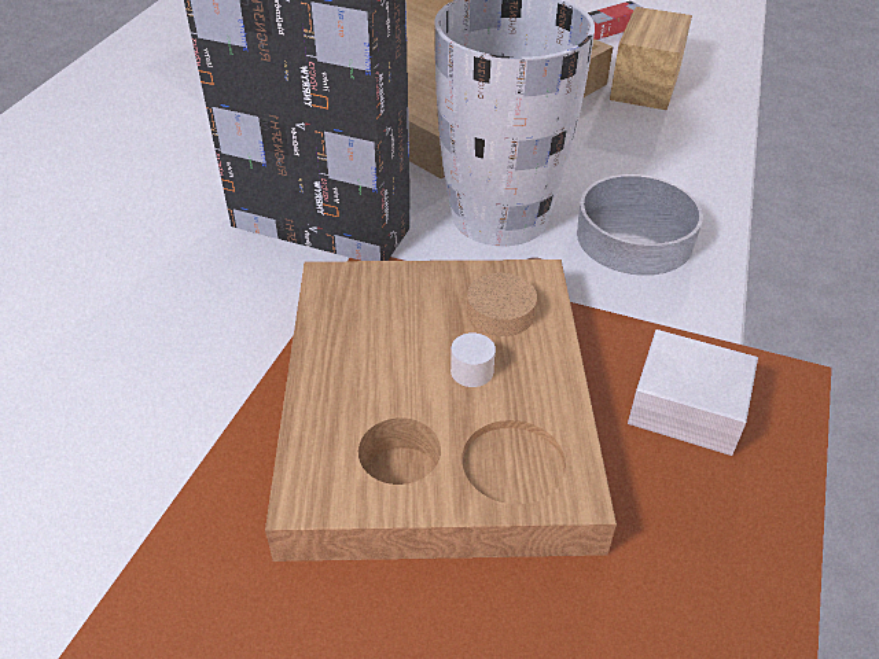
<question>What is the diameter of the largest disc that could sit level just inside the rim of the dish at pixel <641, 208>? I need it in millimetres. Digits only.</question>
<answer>76</answer>
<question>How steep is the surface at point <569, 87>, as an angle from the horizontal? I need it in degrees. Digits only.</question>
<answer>88</answer>
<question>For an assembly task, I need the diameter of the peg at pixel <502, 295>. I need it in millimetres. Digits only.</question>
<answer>39</answer>
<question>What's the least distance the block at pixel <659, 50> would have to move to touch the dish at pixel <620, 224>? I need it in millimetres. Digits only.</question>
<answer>144</answer>
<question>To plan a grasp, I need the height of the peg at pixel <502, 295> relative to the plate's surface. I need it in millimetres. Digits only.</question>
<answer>13</answer>
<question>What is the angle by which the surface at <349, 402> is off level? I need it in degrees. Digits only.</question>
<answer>0</answer>
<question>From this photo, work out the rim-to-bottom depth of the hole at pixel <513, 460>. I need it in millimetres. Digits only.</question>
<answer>6</answer>
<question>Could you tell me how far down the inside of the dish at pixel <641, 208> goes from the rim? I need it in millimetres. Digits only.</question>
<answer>22</answer>
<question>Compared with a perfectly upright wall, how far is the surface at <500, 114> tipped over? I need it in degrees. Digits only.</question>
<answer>2</answer>
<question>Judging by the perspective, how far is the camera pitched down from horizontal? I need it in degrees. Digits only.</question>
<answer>44</answer>
